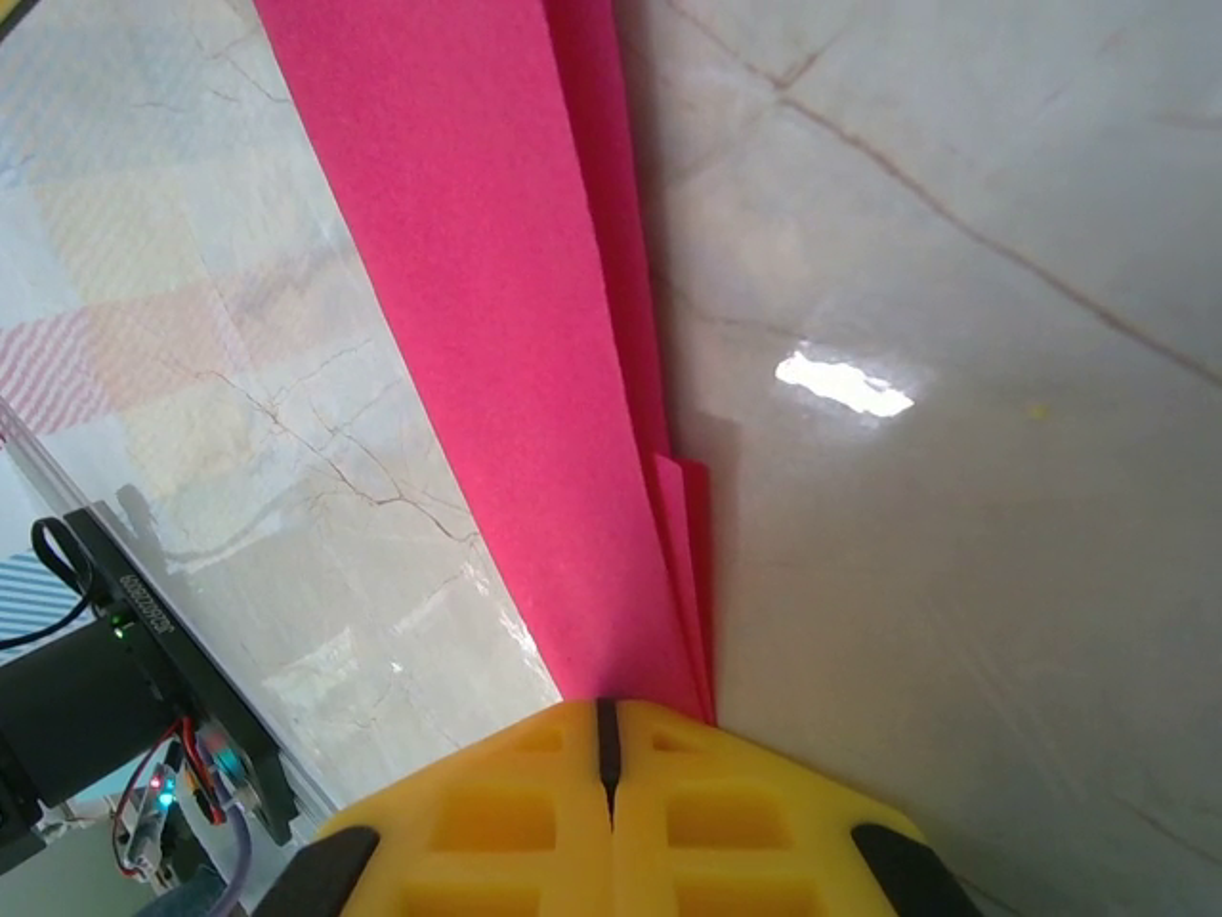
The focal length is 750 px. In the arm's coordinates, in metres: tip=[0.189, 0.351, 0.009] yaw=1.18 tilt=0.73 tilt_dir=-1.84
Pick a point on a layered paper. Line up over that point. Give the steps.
Layered paper: pixel (497, 287)
Spot straight below the gripper: (631, 728)
Offset right in the image: about -0.014 m
Offset up in the image: about 0.056 m
Image right, in the arm's axes = (cos(yaw), sin(yaw)) = (cos(1.18), sin(1.18)) = (0.381, 0.925)
Image up, in the arm's axes = (-sin(yaw), cos(yaw)) = (-0.925, 0.381)
Move = offset right * image right + offset up * image up = -0.014 * (0.381, 0.925) + 0.056 * (-0.925, 0.381) = (-0.057, 0.008) m
Goal = tip + move = (0.189, 0.351) + (-0.057, 0.008) = (0.132, 0.359) m
Length of the move = sqrt((-0.057)^2 + 0.008^2) = 0.058 m
Lined up to begin with (within 0.02 m)? 0.058 >= 0.02, so no
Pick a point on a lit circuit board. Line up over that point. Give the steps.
Lit circuit board: pixel (157, 780)
Spot straight below the gripper: (631, 728)
Offset right in the image: about -0.264 m
Offset up in the image: about -0.223 m
Image right, in the arm's axes = (cos(yaw), sin(yaw)) = (cos(1.18), sin(1.18)) = (0.381, 0.925)
Image up, in the arm's axes = (-sin(yaw), cos(yaw)) = (-0.925, 0.381)
Move = offset right * image right + offset up * image up = -0.264 * (0.381, 0.925) + (-0.223) * (-0.925, 0.381) = (0.106, -0.329) m
Goal = tip + move = (0.189, 0.351) + (0.106, -0.329) = (0.295, 0.022) m
Length of the move = sqrt(0.106^2 + (-0.329)^2) = 0.346 m
Lined up to begin with (within 0.02 m)? 0.346 >= 0.02, so no
